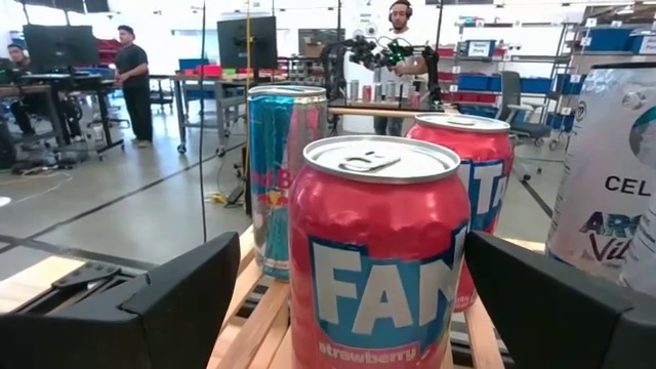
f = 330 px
Input: Depth comparison between the spot at 494,109 and the spot at 333,290: which is farther?
Output: the spot at 494,109
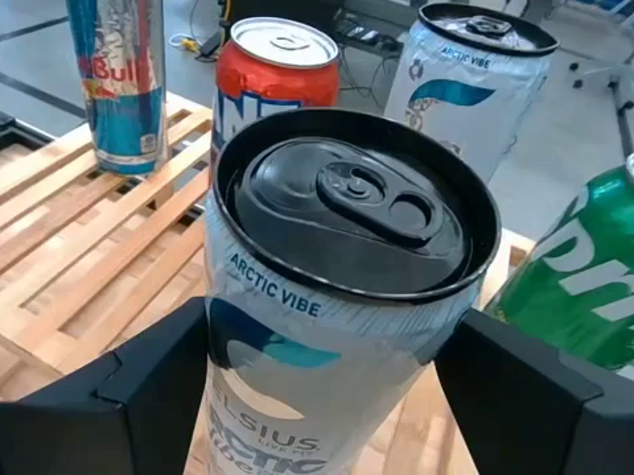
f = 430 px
Input: Depth comparison between the spot at 518,253 and the spot at 381,275: which is farther?
Output: the spot at 518,253
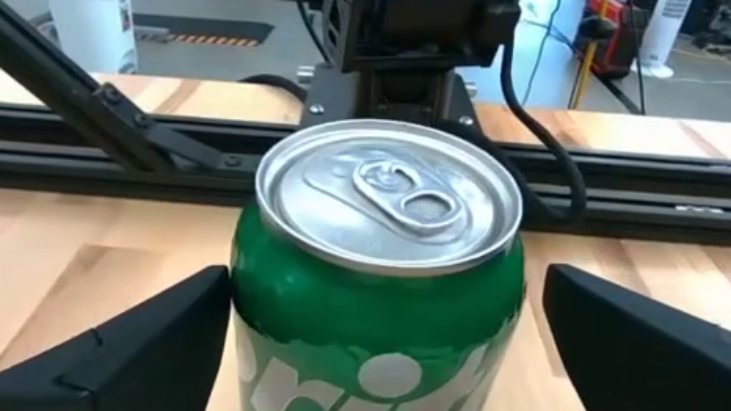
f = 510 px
Input: Depth comparison between the spot at 65,182 and the spot at 680,162: which is farther?
Output: the spot at 680,162
